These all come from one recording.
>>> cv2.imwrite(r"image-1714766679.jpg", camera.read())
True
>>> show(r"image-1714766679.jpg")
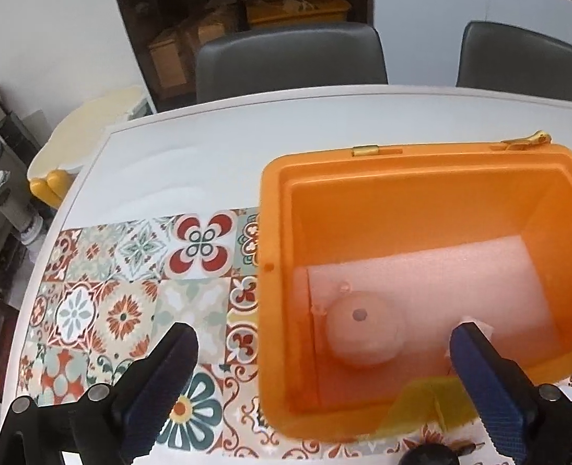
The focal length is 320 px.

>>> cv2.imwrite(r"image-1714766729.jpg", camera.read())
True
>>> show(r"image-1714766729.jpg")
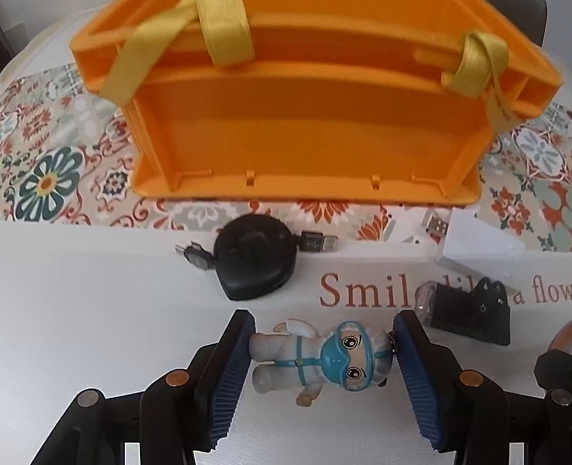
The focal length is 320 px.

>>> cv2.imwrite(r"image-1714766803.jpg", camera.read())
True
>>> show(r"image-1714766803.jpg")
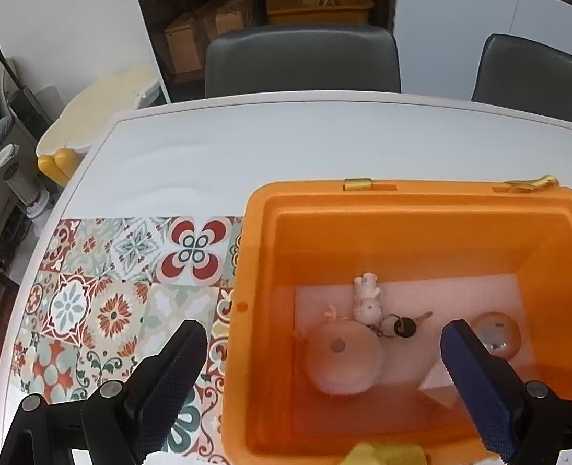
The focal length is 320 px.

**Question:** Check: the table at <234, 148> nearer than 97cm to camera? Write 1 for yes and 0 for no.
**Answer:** 1

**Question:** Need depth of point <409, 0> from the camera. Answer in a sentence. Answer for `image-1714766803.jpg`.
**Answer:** From where the picture was taken, point <409, 0> is about 70.0cm away.

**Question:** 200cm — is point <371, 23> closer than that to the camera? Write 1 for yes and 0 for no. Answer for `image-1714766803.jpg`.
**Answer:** 1

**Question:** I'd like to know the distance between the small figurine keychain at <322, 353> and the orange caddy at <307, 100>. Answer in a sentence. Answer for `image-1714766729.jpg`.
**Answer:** A string stretched from the small figurine keychain at <322, 353> to the orange caddy at <307, 100> would measure 13.8cm.

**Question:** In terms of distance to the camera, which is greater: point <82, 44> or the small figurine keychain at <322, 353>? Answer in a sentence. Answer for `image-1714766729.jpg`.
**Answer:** Between point <82, 44> and the small figurine keychain at <322, 353>, the one lying at greater depth is point <82, 44>.

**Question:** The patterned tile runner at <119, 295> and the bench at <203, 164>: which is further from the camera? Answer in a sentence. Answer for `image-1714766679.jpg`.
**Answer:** Between the patterned tile runner at <119, 295> and the bench at <203, 164>, the greater distance from the camera belongs to the bench.

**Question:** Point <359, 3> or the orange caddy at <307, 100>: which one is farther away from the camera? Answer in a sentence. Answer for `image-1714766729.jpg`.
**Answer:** Checking point <359, 3> against the orange caddy at <307, 100>, the farther from the camera turns out to be point <359, 3>.

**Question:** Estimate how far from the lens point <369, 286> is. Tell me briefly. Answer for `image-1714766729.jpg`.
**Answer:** The distance between the lens and point <369, 286> is 21.4cm.

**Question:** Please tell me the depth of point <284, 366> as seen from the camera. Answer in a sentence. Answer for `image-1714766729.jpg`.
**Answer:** Relative to the camera, point <284, 366> sits at a depth of 10.2cm.

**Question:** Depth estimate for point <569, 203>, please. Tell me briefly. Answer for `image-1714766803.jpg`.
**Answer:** Measured from the camera, point <569, 203> is 20.0cm away.

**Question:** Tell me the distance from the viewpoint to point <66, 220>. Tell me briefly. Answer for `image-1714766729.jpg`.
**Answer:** Point <66, 220> lies at roughly 23.8cm from the camera.

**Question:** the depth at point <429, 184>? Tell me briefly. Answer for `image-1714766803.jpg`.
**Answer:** Looking through the camera, point <429, 184> is about 22.0cm away.

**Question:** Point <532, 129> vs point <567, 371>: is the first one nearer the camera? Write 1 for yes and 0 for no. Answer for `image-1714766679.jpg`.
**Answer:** 0

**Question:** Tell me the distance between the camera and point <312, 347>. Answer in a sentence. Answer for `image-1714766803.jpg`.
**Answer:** Seen from the camera, point <312, 347> lies at a depth of 26.6cm.

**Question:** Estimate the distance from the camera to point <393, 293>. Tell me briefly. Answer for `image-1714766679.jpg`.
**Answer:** The camera is separated from point <393, 293> by 30.1cm.

